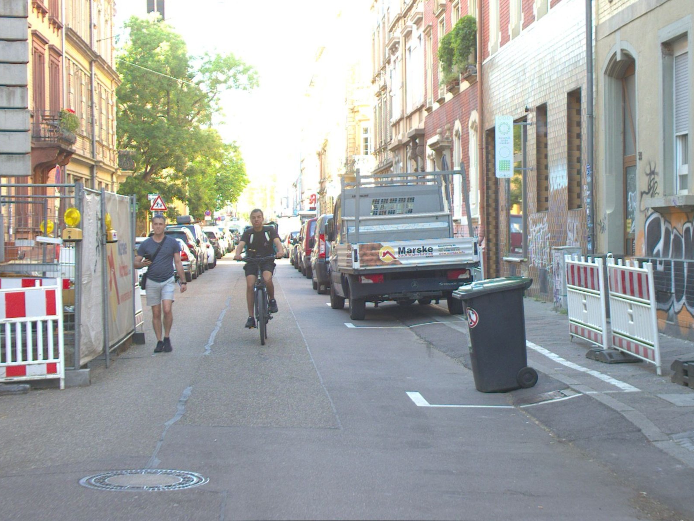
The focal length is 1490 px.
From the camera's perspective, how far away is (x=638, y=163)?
22799 millimetres

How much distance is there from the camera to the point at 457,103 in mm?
43025

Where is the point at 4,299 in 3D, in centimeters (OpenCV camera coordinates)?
(-336, 38, 1458)

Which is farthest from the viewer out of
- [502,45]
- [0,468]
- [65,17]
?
[65,17]

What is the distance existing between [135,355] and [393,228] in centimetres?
892

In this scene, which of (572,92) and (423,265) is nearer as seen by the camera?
(423,265)

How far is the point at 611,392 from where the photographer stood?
533 inches

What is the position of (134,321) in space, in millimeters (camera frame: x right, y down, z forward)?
(-2629, 752, 18347)

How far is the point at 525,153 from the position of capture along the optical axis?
29.0 m

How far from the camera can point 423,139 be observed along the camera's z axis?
5195 cm

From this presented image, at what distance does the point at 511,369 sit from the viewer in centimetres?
1419

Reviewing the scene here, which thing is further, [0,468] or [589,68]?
[589,68]

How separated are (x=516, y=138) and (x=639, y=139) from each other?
6393mm

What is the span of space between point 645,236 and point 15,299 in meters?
10.1

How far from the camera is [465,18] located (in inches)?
1604

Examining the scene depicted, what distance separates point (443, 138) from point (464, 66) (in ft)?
23.3

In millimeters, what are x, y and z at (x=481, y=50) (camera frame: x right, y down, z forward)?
(3321, -5142, 36658)

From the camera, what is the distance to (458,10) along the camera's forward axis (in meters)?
42.3

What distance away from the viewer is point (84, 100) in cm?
5274

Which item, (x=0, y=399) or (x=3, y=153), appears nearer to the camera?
(x=0, y=399)

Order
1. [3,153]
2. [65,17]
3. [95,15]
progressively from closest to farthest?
[3,153], [65,17], [95,15]

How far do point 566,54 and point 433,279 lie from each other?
17.2 feet

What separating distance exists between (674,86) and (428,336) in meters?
5.06
